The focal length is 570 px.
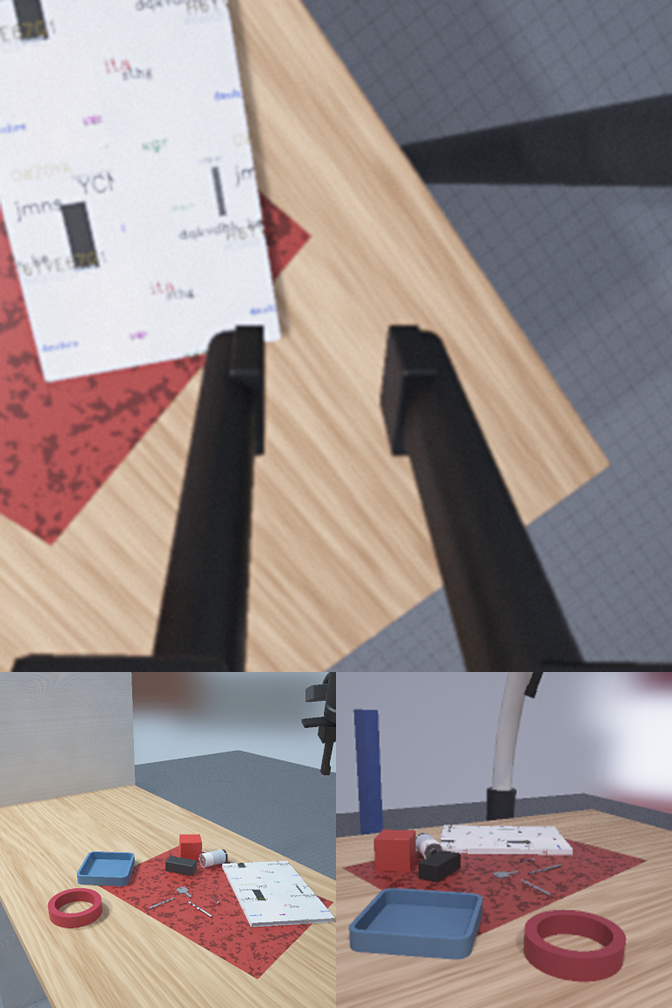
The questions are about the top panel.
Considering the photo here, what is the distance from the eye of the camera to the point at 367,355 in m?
0.414

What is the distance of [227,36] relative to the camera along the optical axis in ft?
1.074

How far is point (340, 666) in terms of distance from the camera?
1.608 meters

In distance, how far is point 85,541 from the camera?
404 mm

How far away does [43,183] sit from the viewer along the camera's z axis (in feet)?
1.067

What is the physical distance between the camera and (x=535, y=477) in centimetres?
47.1

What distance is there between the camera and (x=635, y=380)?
1.562 m
